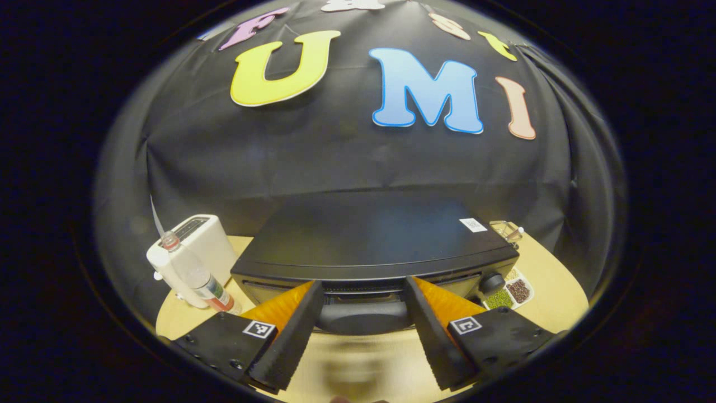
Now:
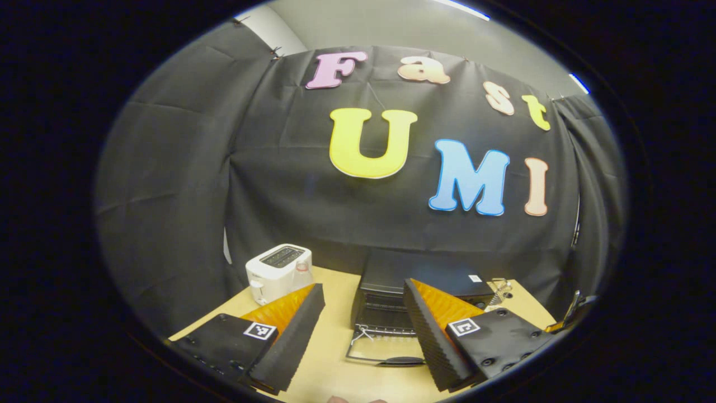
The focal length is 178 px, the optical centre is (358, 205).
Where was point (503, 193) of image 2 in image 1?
[477, 107]
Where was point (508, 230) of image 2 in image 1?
[493, 154]
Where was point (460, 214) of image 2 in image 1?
[423, 131]
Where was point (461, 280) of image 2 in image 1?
[449, 229]
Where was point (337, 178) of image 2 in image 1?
[239, 115]
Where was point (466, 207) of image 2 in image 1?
[430, 121]
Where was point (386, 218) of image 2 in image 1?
[312, 149]
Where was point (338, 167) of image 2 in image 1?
[240, 101]
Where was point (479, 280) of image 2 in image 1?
[480, 227]
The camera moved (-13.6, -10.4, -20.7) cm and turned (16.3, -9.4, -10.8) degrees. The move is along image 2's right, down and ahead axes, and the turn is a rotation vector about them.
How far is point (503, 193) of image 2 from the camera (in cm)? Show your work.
Same point in image 1: (477, 107)
Lens distortion: too large to triangulate
Depth by eye ~ 58.8 cm
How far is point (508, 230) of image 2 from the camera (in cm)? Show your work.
Same point in image 1: (493, 154)
Lens distortion: too large to triangulate
Depth by eye ~ 59.7 cm
